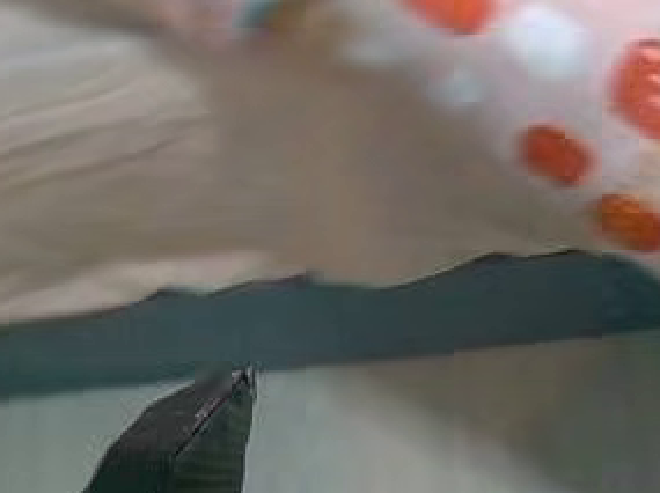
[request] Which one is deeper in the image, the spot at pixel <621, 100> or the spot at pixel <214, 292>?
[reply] spot at pixel <214, 292>
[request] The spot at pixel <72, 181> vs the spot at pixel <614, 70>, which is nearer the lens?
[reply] spot at pixel <614, 70>
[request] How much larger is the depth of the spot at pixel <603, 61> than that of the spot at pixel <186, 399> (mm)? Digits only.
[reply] 236
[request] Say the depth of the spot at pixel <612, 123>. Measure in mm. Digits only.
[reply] 346
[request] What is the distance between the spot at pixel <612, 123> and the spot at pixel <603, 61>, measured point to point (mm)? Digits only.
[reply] 24
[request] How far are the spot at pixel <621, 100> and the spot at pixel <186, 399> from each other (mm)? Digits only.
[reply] 277
